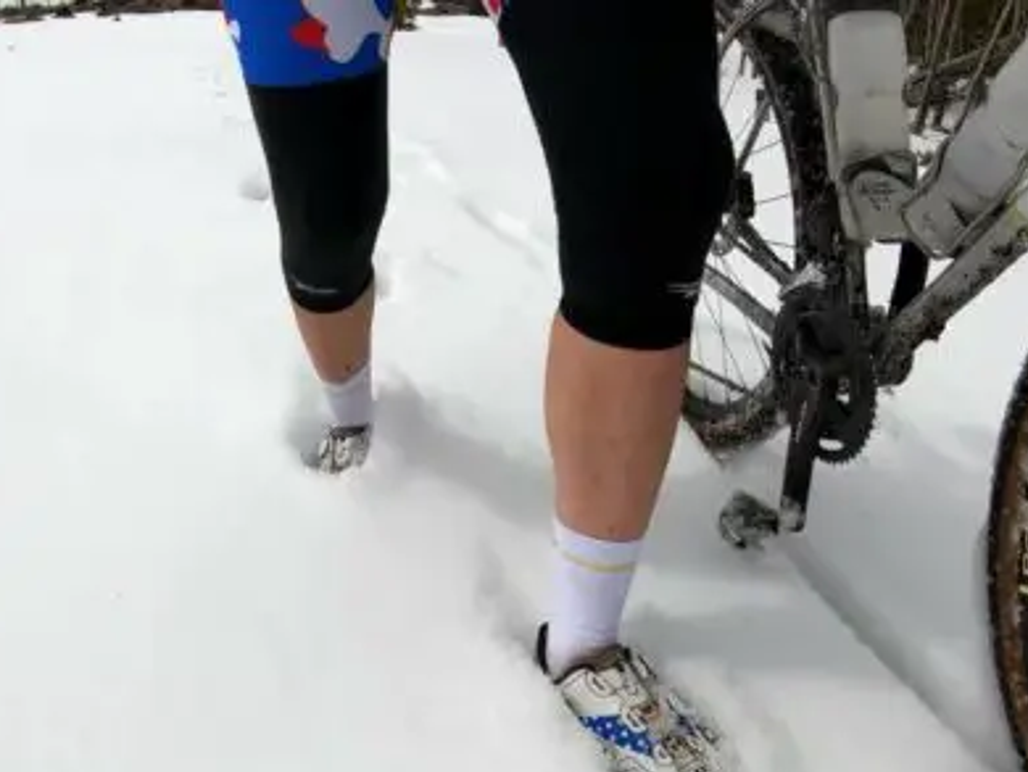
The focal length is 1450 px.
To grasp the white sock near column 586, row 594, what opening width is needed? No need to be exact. 7 cm, roughly.
